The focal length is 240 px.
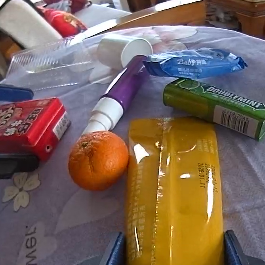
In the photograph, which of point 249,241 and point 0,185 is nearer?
point 249,241

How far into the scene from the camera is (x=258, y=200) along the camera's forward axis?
0.392ft

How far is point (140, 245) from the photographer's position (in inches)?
3.87

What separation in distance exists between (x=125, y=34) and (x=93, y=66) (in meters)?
0.085

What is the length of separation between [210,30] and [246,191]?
9.24 inches

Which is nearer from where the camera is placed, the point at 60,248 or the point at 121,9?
the point at 60,248

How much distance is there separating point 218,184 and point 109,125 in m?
0.098

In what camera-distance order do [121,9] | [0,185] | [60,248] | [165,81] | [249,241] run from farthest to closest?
[121,9] > [165,81] > [0,185] > [60,248] > [249,241]

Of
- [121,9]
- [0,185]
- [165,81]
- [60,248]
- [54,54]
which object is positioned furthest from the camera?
[121,9]

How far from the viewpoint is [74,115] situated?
0.228 m

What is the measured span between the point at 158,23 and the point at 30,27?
0.509 meters

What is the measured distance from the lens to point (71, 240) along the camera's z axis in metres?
0.136

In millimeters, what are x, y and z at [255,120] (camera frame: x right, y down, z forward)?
(76, -10, 141)

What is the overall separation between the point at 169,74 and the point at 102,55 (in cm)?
9.7

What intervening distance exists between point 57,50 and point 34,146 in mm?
230

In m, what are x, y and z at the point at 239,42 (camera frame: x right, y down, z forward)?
(0.116, -0.107, 0.249)

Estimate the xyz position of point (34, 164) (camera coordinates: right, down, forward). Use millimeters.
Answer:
(-77, 22, 181)

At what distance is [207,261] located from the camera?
0.088 metres

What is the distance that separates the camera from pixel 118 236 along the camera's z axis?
0.104 metres

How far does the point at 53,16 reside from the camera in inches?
42.18

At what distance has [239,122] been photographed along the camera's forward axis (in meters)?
0.149

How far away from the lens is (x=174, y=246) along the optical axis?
0.092m
